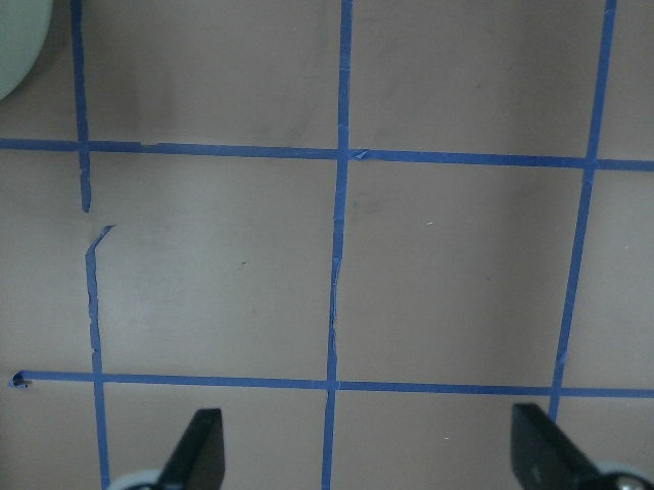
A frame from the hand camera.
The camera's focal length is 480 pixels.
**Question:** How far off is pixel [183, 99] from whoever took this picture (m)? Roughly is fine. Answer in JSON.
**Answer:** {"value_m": 0.44}

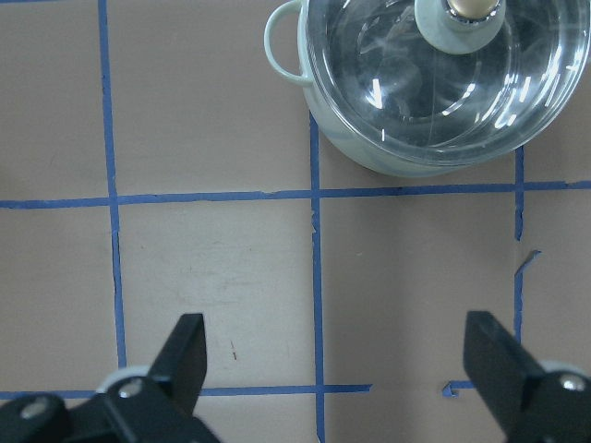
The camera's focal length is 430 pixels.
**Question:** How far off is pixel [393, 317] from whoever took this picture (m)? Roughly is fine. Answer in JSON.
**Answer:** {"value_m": 0.50}

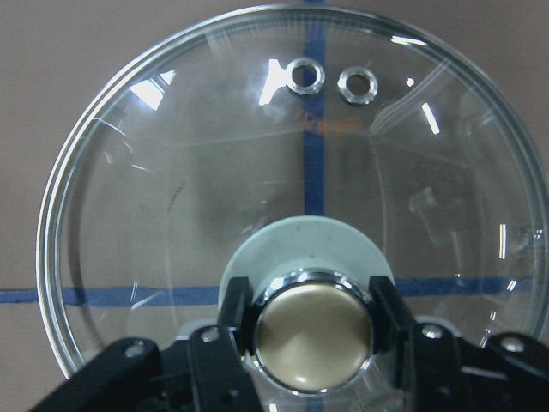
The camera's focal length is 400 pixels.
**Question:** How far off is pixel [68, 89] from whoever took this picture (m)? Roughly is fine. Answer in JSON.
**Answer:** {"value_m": 0.19}

